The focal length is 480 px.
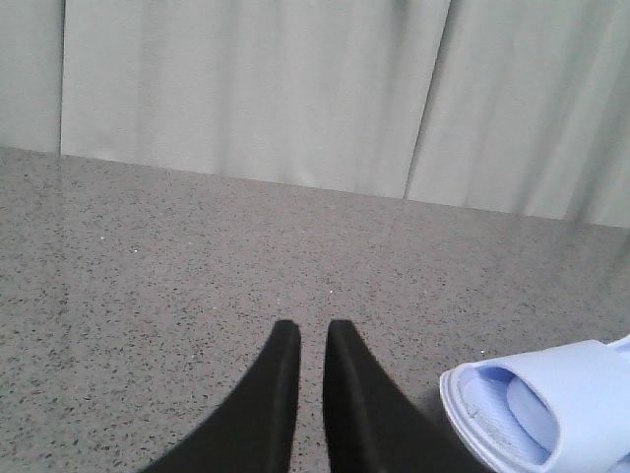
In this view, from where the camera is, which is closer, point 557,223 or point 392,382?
point 392,382

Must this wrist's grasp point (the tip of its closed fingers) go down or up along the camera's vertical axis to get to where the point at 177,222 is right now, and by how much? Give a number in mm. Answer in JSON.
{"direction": "up", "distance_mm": 28}

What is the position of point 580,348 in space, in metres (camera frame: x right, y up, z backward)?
(0.173, -0.086, -0.321)

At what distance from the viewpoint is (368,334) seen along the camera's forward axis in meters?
0.373

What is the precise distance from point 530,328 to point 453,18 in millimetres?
374

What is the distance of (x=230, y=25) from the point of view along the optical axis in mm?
554

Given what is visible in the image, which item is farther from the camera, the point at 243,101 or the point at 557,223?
the point at 557,223

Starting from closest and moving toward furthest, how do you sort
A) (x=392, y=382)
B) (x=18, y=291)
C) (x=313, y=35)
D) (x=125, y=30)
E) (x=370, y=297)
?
(x=392, y=382) → (x=18, y=291) → (x=370, y=297) → (x=125, y=30) → (x=313, y=35)

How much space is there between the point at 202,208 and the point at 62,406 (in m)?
0.278

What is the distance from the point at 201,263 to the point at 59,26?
31.2cm

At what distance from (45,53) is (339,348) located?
0.556 m

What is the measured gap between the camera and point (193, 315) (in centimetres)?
35.1

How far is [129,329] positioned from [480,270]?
1.169 ft

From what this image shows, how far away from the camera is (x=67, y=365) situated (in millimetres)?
287

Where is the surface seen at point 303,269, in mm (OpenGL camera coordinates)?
(-11, -48, -442)

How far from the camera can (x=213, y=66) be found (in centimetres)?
56.4

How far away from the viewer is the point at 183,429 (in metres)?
0.263

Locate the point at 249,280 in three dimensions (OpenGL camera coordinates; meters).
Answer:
(-0.056, -0.053, -0.408)

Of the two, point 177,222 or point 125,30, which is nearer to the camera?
point 177,222

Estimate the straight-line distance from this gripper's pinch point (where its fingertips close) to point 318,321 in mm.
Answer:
262

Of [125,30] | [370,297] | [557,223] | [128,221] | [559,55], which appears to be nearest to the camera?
[370,297]

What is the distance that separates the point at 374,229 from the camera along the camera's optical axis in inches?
22.01

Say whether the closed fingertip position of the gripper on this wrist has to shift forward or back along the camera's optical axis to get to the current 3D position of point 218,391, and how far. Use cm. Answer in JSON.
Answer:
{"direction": "forward", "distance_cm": 17.5}

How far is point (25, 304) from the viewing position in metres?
0.326

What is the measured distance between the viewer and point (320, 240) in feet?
1.649

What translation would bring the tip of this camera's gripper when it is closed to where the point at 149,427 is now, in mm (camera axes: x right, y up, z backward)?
(-88, -79, -144)

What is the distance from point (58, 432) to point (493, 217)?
1.920ft
